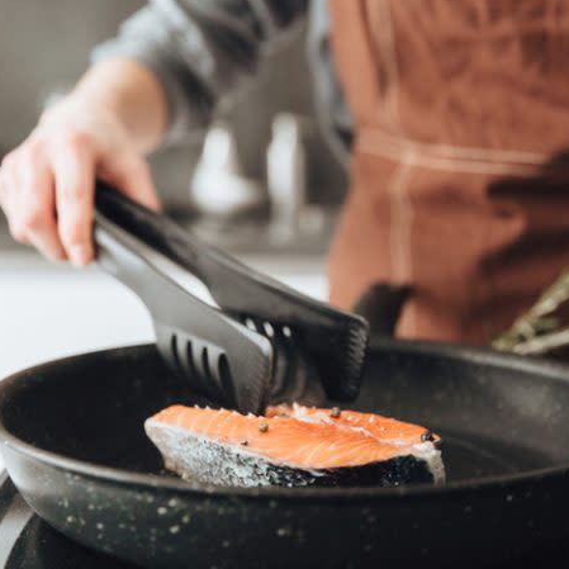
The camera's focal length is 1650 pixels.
How far into the scene is the pan rim, counting from the camera?

0.587 m

i need the depth for the salmon fillet

0.692 m

How far off is the black kitchen tongs from whoever took this picture?

0.712 m

is pixel (126, 212) further away than 0.37 m from cam

yes

Which is closer to the camera if you compare pixel (499, 9) and pixel (96, 214)?

pixel (96, 214)

Estimate the camera's range to pixel (175, 341).

0.743 m

Not the pixel distance, the real one: how far is the pan rim at (323, 492) from the salmon fillet at (294, 447)?

0.107 m

